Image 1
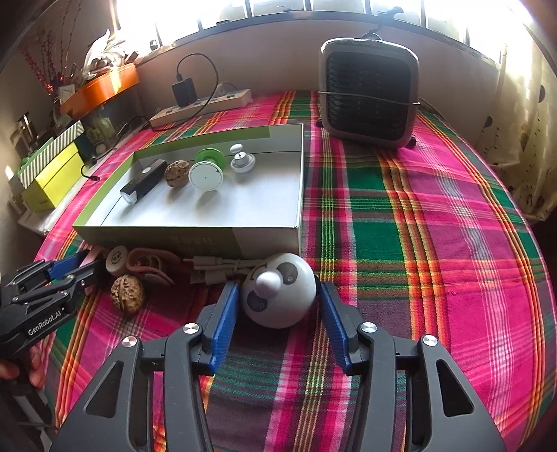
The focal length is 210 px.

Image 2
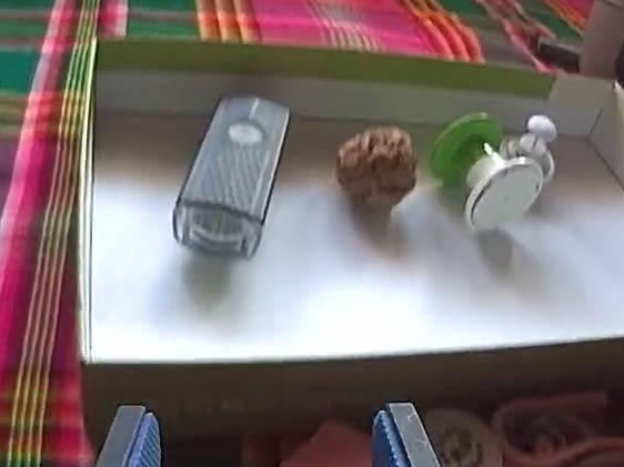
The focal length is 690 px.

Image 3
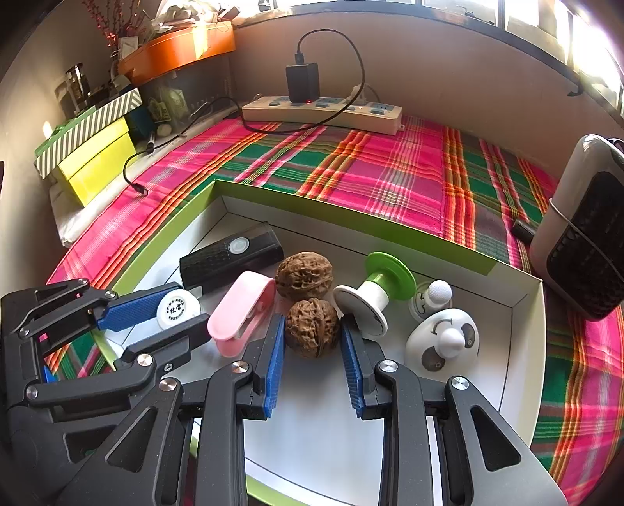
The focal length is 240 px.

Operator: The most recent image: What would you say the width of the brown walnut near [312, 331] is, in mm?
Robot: about 25 millimetres
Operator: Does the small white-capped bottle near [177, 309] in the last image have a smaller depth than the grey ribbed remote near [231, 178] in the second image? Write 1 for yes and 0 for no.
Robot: 1
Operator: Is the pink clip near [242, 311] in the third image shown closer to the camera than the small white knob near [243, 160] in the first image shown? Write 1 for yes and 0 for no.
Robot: 1
